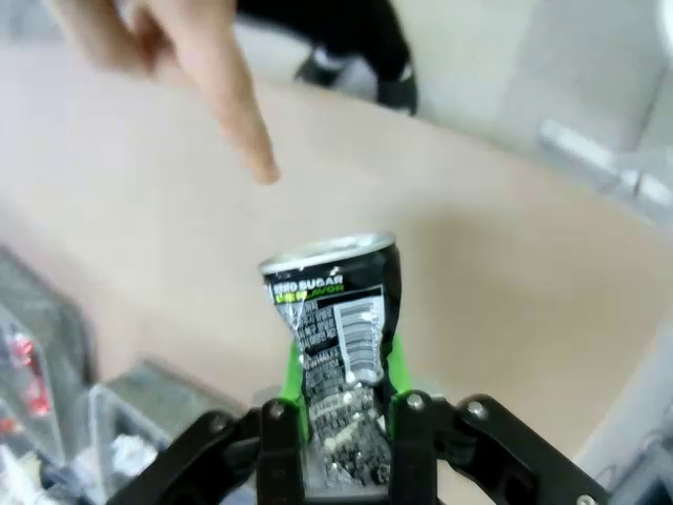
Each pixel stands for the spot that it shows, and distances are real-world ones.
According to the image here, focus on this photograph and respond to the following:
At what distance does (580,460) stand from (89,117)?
549 mm

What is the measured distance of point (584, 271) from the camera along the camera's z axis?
21.2cm

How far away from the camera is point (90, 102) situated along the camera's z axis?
1.025ft

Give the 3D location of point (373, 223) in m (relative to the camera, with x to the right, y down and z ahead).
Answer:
(0.027, -0.025, 0.251)

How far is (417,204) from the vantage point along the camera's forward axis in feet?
0.784

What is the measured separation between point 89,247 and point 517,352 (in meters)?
0.409

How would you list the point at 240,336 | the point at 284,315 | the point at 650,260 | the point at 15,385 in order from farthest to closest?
the point at 15,385 > the point at 240,336 > the point at 650,260 > the point at 284,315

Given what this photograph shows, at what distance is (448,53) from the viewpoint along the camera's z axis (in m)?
0.967

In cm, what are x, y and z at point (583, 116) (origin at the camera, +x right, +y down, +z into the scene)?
(70.9, -41.1, 87.6)

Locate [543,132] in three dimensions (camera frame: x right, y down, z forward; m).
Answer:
(0.587, -0.360, 0.924)

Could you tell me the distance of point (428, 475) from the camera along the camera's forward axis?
7.6cm

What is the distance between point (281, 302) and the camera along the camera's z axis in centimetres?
11.7

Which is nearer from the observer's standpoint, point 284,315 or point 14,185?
point 284,315

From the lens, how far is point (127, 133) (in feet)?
0.993

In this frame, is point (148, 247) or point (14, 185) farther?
point (14, 185)

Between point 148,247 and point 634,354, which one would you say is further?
point 148,247

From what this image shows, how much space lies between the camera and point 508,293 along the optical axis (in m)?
0.232

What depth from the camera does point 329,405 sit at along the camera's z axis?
11.8 centimetres

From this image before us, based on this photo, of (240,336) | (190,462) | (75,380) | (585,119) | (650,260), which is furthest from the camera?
(585,119)

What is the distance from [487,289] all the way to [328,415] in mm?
160

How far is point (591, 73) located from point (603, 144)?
215 millimetres

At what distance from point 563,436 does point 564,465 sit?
0.221 metres

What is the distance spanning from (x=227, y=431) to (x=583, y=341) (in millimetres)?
237
